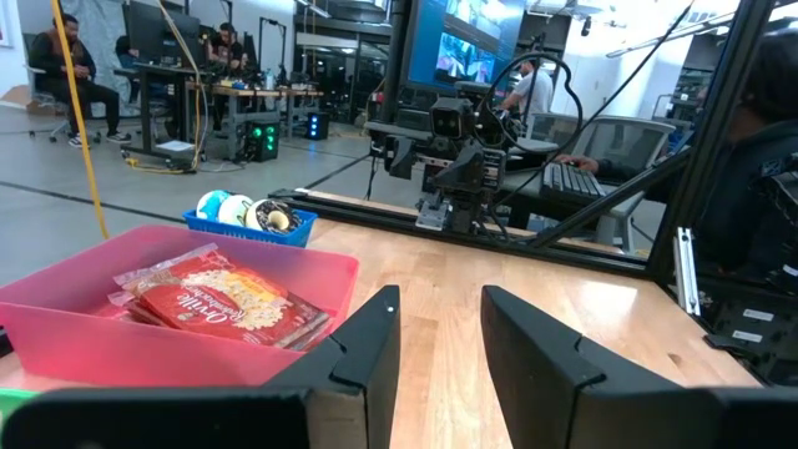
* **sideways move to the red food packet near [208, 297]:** 193 mm to the left
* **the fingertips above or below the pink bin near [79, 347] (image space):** above
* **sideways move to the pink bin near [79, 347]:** 247 mm to the left
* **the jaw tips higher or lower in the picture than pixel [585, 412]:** higher
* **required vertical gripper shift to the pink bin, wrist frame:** 125 mm down
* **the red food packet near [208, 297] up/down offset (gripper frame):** 133 mm down
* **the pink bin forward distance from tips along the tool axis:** 148 mm
